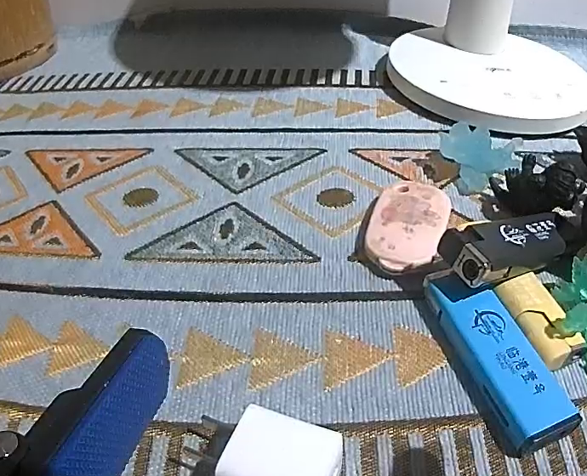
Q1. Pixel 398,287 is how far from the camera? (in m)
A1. Approximately 0.213 metres.

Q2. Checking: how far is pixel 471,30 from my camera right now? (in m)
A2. Approximately 0.348 metres.

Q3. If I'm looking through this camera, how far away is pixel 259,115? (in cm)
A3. Approximately 31.9 centimetres.

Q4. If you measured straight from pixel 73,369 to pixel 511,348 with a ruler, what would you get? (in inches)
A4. Approximately 6.4 inches.

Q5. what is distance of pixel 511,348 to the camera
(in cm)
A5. Approximately 17.2 centimetres.

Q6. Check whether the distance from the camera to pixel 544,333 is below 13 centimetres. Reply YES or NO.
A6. NO.

